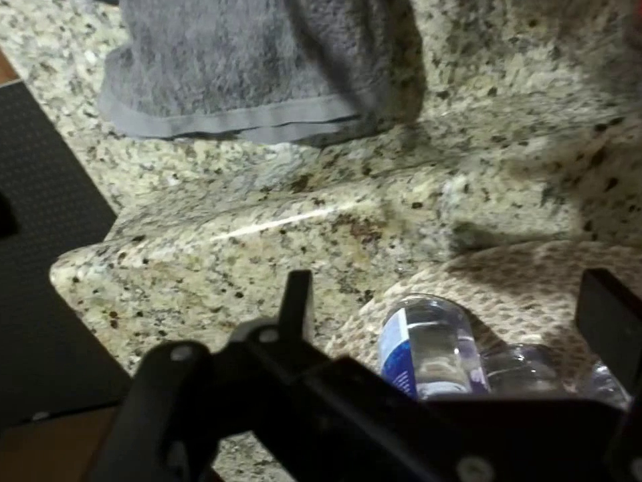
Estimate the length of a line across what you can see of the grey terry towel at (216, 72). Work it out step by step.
True size ≈ 20.5 cm
Opposite edges: (105, 72), (389, 72)
Size in pixels = 389 − 105 = 284 px
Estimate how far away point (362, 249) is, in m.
0.358
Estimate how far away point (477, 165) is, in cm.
33.0
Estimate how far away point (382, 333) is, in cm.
37.6
